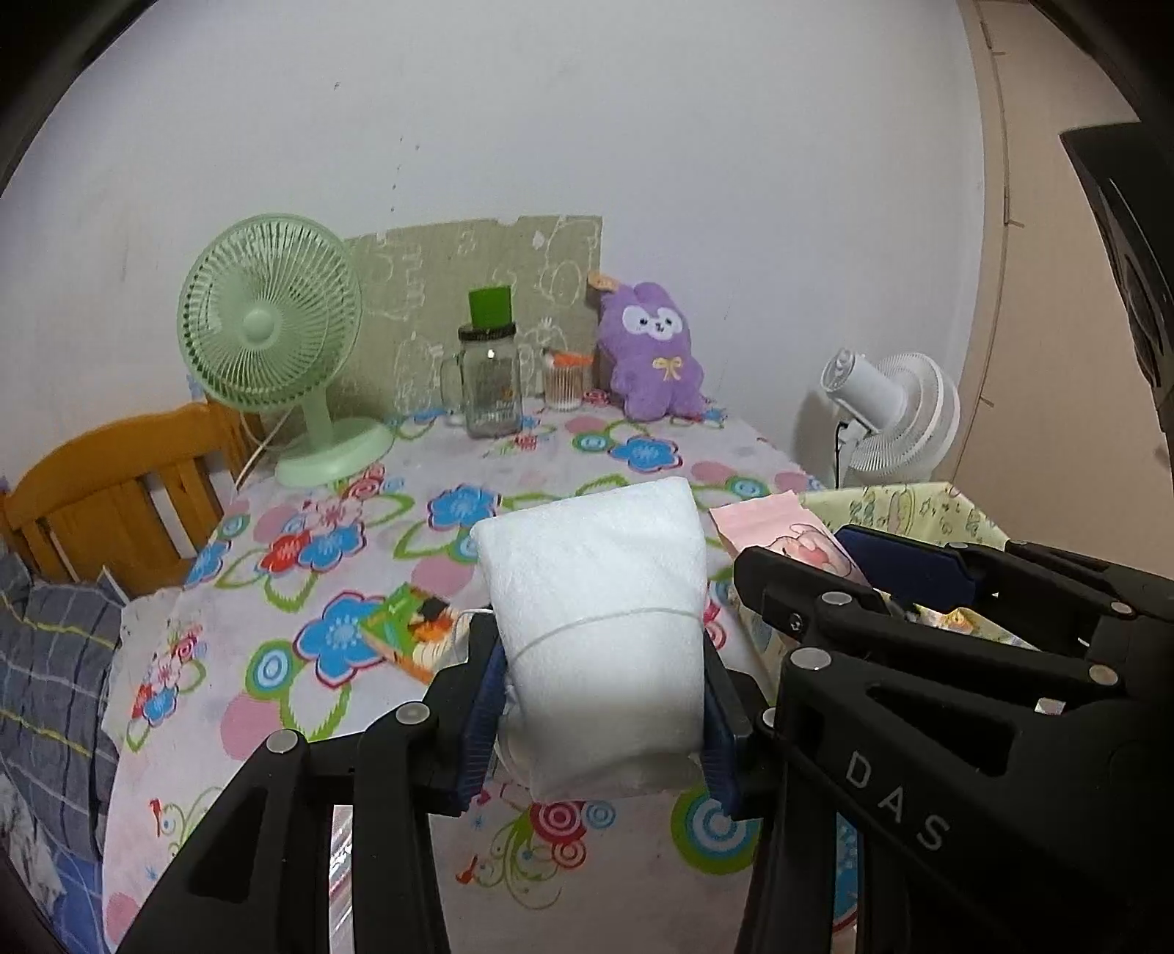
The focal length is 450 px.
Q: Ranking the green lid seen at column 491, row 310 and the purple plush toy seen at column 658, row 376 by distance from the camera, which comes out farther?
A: The purple plush toy.
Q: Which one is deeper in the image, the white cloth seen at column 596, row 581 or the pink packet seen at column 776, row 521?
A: The pink packet.
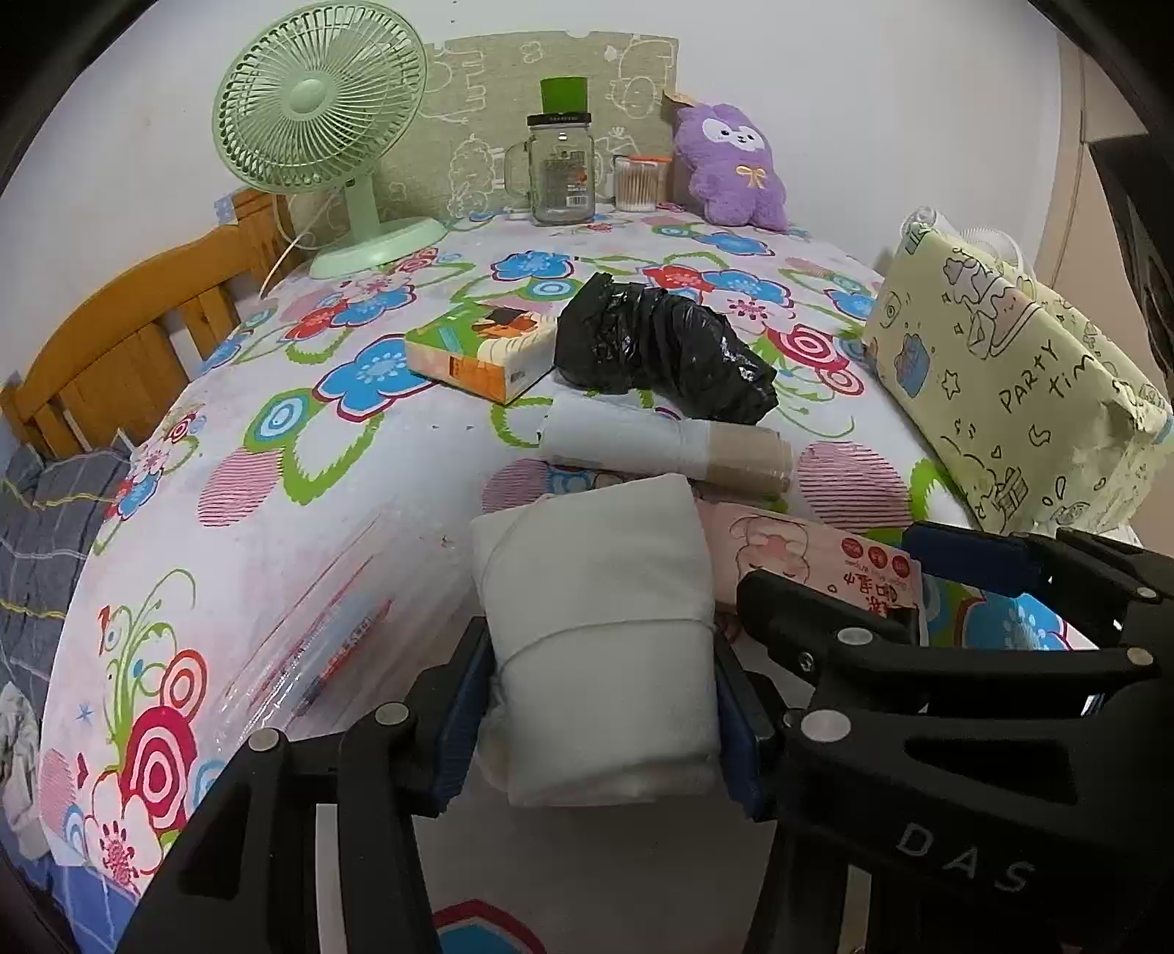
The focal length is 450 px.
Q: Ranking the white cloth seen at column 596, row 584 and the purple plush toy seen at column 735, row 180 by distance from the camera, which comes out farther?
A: The purple plush toy.
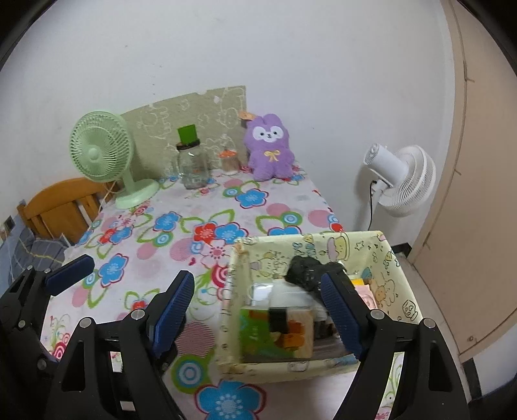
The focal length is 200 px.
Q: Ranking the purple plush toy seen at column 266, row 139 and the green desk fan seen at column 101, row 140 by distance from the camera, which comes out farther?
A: The purple plush toy.
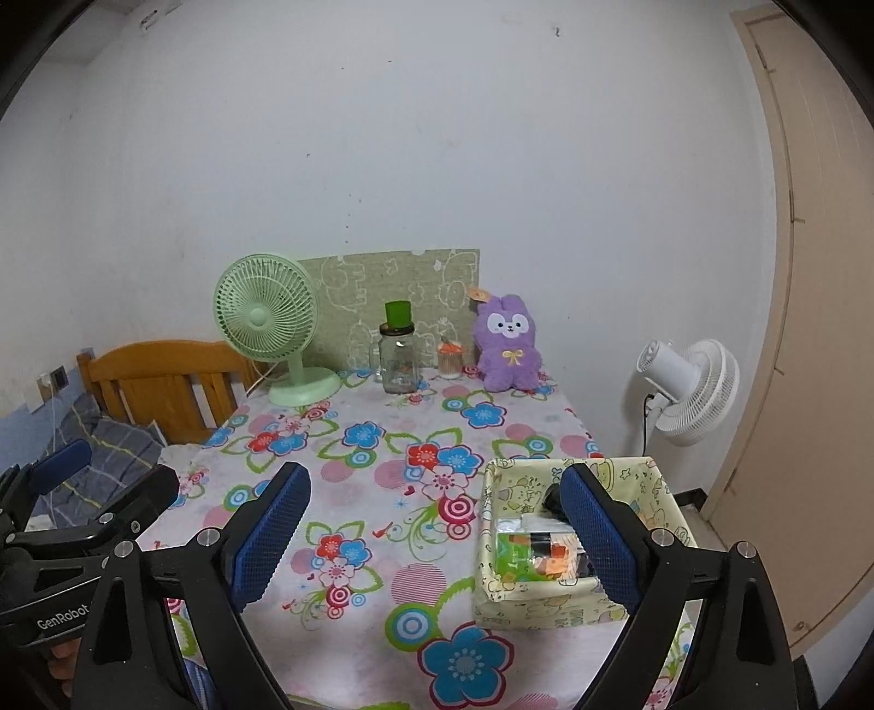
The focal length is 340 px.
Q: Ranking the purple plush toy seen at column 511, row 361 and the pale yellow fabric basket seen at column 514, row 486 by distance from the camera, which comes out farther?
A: The purple plush toy.
